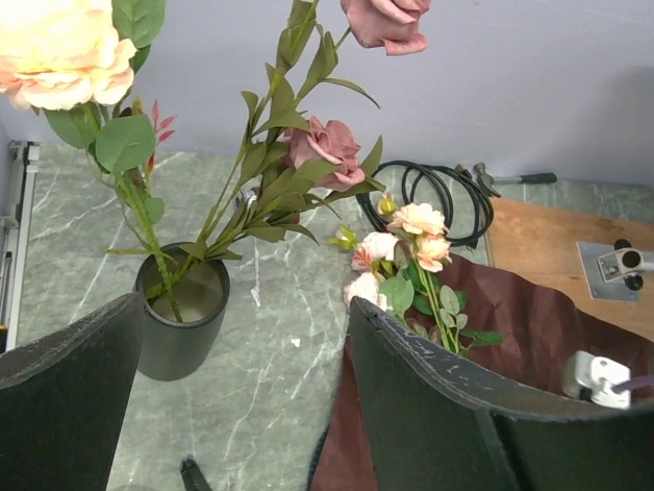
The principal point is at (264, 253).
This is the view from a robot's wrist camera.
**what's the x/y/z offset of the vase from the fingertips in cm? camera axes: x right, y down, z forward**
(-6.3, 5.6, 21.5)

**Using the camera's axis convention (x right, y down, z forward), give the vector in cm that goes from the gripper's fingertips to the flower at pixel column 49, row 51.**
(-8.8, -10.6, 4.6)

